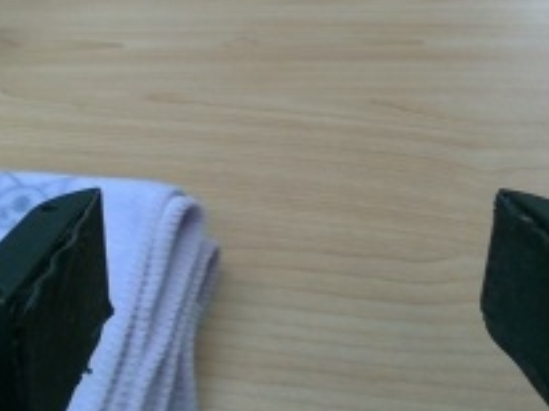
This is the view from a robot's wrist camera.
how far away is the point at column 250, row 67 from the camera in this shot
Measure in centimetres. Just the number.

31.1

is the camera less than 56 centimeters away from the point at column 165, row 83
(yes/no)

yes

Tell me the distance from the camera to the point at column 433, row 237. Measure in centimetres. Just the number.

21.7

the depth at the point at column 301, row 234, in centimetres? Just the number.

22.3

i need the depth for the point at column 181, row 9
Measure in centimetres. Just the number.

36.9

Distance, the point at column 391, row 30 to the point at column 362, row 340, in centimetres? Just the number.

20.1

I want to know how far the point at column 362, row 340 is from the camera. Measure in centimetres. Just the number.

18.8

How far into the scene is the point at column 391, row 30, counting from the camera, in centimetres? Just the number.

32.6

